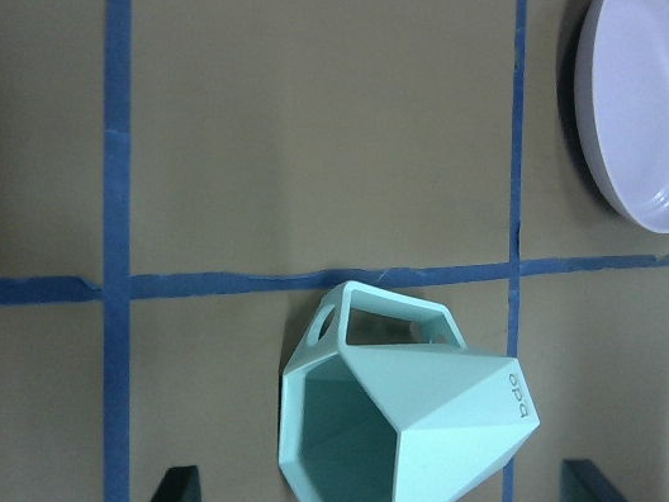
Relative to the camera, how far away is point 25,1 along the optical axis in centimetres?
20.7

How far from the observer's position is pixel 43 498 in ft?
0.699

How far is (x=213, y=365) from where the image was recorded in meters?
0.252

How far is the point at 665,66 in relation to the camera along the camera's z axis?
0.457 metres

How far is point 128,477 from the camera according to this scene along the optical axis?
231 mm

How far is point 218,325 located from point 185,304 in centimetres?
1.8

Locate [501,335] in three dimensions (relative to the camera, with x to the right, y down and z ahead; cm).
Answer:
(10.3, 5.2, 36.4)

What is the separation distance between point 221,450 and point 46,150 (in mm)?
142

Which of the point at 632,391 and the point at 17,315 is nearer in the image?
the point at 17,315

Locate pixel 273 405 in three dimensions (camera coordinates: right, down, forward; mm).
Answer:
(-28, 71, 269)

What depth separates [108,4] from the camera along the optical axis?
223mm

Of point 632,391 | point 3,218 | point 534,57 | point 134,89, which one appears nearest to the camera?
point 3,218

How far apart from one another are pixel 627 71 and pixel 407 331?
26.4 cm

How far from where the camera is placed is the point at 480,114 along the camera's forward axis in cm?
34.6

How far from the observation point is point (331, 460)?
0.279 metres

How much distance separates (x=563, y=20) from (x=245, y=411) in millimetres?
319

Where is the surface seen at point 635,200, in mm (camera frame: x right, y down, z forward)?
(220, -37, 431)

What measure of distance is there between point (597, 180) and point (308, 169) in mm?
221

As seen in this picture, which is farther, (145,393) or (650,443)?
(650,443)

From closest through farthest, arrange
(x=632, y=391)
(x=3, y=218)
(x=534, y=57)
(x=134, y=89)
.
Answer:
(x=3, y=218), (x=134, y=89), (x=534, y=57), (x=632, y=391)

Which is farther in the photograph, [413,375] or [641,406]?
[641,406]

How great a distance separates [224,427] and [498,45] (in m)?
0.266

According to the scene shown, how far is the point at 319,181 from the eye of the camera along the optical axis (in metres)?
0.281
